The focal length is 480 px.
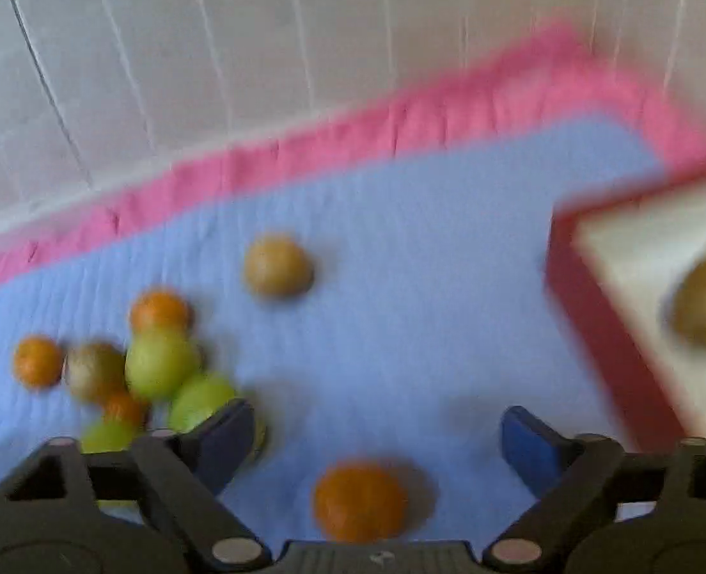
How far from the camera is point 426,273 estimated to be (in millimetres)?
308

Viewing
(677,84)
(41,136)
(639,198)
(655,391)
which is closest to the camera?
(655,391)

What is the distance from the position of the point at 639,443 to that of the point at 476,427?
3.40 inches

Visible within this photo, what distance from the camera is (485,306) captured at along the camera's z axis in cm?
28.5

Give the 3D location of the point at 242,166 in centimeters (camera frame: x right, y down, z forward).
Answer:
(-9.5, -10.3, 39.6)

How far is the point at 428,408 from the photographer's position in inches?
9.69

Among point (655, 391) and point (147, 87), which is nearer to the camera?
point (655, 391)

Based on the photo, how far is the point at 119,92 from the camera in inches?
14.01

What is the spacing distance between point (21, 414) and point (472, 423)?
0.967ft

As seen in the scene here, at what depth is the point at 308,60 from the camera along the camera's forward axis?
1.249 feet

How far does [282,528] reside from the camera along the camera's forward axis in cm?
21.1

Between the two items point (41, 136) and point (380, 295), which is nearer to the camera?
point (380, 295)

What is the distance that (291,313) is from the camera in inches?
11.82

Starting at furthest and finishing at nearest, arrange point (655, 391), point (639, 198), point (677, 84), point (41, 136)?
point (41, 136)
point (677, 84)
point (639, 198)
point (655, 391)

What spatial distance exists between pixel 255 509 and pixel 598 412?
0.187 meters

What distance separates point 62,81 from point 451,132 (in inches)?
13.54

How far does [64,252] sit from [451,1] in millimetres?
405

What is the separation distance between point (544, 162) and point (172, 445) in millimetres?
363

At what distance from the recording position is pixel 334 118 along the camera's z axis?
1.357 ft

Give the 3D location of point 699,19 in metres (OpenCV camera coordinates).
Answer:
(0.266, -0.212, 0.257)

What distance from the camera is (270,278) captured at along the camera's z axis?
0.289 meters

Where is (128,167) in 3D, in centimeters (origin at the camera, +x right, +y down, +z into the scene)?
(-21.3, -11.2, 40.8)

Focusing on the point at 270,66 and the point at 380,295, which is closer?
the point at 380,295
